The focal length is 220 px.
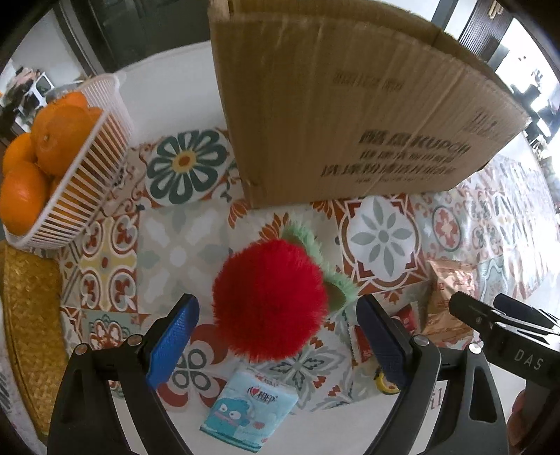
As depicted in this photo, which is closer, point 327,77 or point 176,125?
point 327,77

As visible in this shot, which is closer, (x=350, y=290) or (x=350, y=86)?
(x=350, y=86)

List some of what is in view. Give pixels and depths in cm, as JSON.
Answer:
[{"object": "patterned tablecloth", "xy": [182, 252], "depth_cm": 17.4}, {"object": "red plush ball", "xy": [270, 301], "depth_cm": 10.0}, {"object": "tissue pack", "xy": [252, 410], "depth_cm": 11.7}, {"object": "cardboard box", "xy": [350, 105], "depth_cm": 7.6}]

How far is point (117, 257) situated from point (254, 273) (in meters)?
0.162

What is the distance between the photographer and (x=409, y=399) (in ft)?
0.133

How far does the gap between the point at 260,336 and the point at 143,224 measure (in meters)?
0.159

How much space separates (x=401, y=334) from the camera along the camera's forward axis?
7.1 centimetres

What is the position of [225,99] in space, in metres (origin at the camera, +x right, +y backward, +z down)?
(-0.020, -0.069, -0.054)

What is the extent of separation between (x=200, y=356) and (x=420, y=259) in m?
0.219

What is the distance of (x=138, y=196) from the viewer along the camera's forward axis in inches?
7.39

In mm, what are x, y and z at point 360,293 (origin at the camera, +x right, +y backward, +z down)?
(70, -168, 47)

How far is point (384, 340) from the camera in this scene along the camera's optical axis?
7.7cm

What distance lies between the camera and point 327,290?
5.49 inches

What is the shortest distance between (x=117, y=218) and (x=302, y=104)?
0.211 metres

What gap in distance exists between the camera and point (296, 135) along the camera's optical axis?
93mm

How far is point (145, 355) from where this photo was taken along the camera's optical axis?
6.2cm

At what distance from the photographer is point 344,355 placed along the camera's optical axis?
154 mm

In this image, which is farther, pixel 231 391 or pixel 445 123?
pixel 231 391
